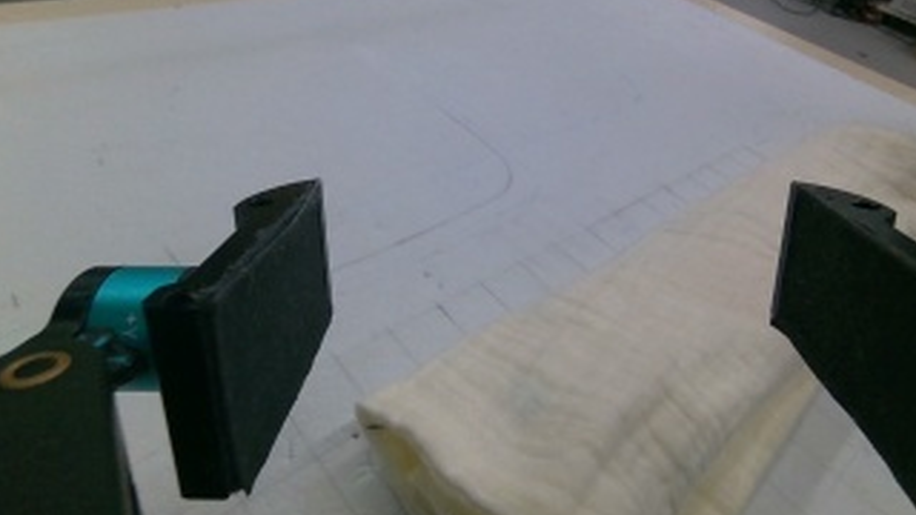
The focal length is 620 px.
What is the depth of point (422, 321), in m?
0.202
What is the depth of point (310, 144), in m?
0.271
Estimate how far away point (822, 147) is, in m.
0.301
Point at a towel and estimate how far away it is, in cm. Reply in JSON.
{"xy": [599, 419], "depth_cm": 14.3}
